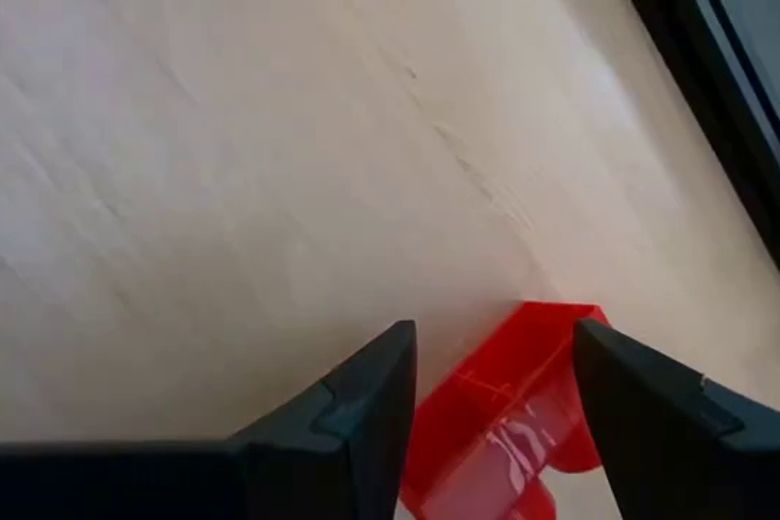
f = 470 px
Gripper-to-red hollow-bottomed block alignment offset, please.
=> 1 mm to the right, then 14 mm down
Need depth of the red hollow-bottomed block from the camera.
=> ~103 mm
